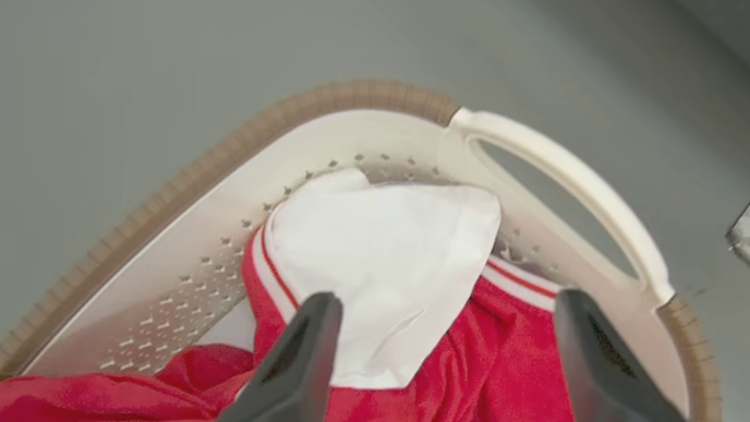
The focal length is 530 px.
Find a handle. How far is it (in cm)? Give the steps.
Pixel: (482, 127)
Edge pixels: (464, 108), (667, 271)
Apparent span = sqrt((667 - 464)^2 + (271 - 108)^2) = 260 px
True span ≈ 10.5 cm
Distance from the camera = focal length * true span / apparent span = 530 * 10.5 / 260 = 21.4 cm
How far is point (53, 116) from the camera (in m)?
0.371
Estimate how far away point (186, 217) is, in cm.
22.5
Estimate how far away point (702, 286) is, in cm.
38.0
